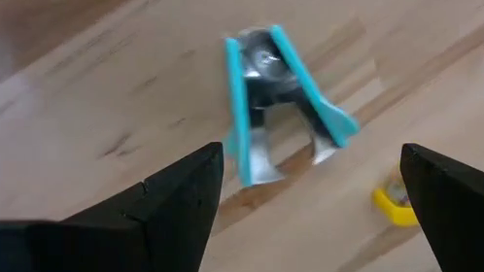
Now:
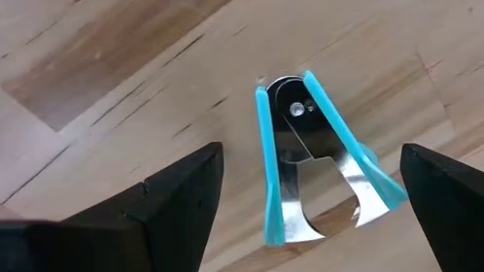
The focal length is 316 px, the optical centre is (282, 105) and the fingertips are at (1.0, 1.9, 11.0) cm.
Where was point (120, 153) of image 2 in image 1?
[75, 109]
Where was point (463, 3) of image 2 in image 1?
out of view
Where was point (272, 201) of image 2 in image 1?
[243, 146]
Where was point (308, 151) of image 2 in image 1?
[274, 97]
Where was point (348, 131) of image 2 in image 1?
[310, 80]
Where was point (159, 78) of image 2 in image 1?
[124, 27]
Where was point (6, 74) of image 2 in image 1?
out of view
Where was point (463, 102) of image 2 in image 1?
[389, 61]
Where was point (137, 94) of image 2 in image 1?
[99, 44]
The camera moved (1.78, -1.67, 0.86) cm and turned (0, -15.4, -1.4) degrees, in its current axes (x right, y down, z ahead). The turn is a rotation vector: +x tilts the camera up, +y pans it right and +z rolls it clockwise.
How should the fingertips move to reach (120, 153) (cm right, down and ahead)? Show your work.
In image 1: (75, 109)
Lens distortion: small
Without the rotation = (75, 109) rotated by (0, 15.4, 1.4) degrees = (180, 105)
Parallax in x = 180 − 120 = 60 px
Pixels from centre = 180 − 282 = -102 px
Depth = (focal length × move right − pixels from centre × move ahead) / parallax = (316 × 1.78 − (-102) × 0.86) / 60 = (562.48 − (-87.72)) / 60 = 650.2 / 60 = 10.8 cm
Right of the camera = (x − centre x) × depth / focal length = (120 − 282) × 10.8 / 316 = -5.5 cm
Down from the camera = (y − centre y) × depth / focal length = (153 − 105) × 10.8 / 316 = 1.6 cm
From the fingertips = (right, down, depth) − fingertips = (-5.5, 1.6, 10.8) − (1.0, 1.9, 11.0) = (-6.5, -0.3, -0.2) cm
Between the fingers? no
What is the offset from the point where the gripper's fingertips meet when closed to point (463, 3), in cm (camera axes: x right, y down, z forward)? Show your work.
In image 1: out of view, so can't triangulate
Depth ≈ 9.6 cm
Right of the camera = (x − centre x) × depth / focal length = (463 − 282) × 9.6 / 316 = 5.5 cm
Down from the camera = (y − centre y) × depth / focal length = (3 − 105) × 9.6 / 316 = -3.1 cm
From the fingertips = (right, down, depth) − fingertips = (5.5, -3.1, 9.6) − (1.0, 1.9, 11.0) = (4.5, -5.0, -1.4) cm
Between the fingers? no
